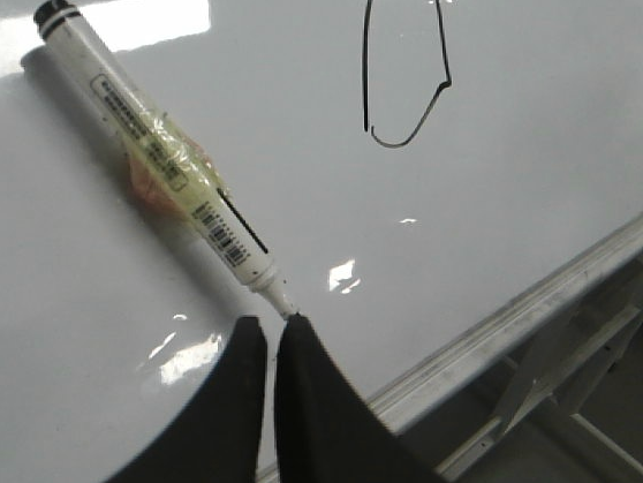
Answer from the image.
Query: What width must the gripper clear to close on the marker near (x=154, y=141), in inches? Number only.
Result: 0.7
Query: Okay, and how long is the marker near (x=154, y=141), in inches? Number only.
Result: 5.5
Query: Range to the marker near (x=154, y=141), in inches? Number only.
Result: 7.4
